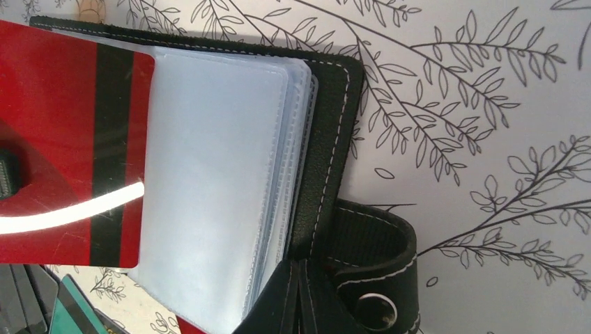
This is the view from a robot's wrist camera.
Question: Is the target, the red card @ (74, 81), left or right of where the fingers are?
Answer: left

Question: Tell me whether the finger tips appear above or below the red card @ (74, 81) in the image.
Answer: below

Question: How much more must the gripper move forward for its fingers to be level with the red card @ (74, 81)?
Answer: 24 millimetres

